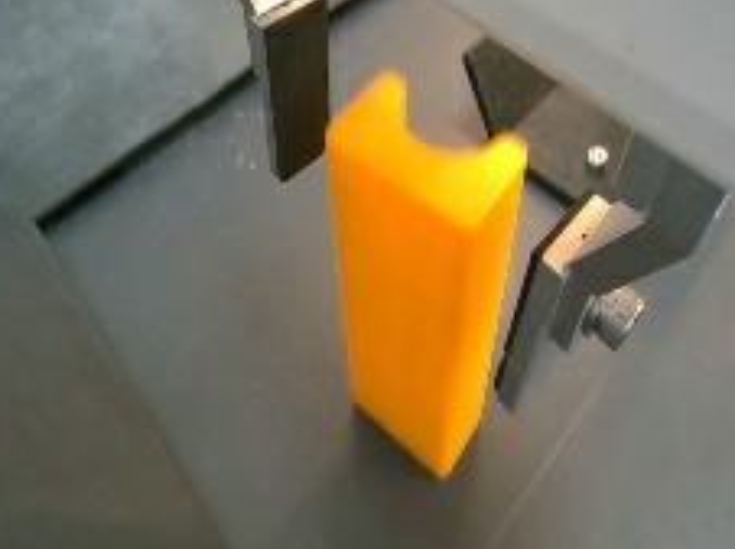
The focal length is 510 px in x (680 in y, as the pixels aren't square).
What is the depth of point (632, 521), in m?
0.188
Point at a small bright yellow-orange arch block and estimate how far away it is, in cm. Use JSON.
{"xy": [424, 235], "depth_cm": 13.1}
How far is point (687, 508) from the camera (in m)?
0.189
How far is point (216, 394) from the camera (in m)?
0.224
